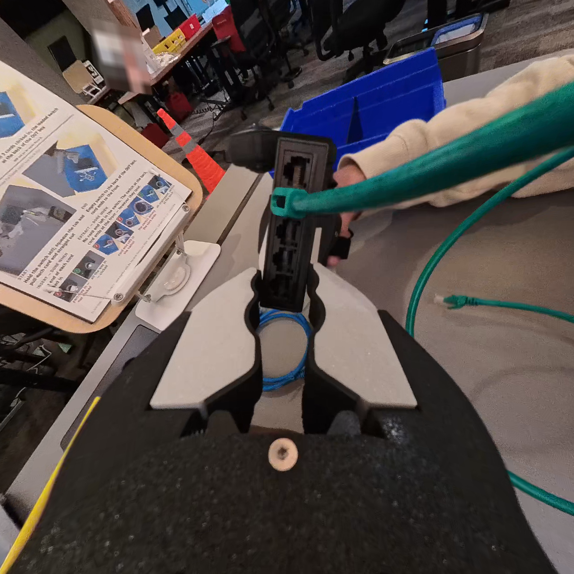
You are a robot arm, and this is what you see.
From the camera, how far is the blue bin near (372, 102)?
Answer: 484 millimetres
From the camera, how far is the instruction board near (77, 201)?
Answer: 378 millimetres
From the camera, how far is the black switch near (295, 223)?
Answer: 117 millimetres
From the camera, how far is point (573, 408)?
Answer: 209 millimetres
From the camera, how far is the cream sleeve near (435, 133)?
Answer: 293 millimetres
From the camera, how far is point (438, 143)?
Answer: 292 millimetres
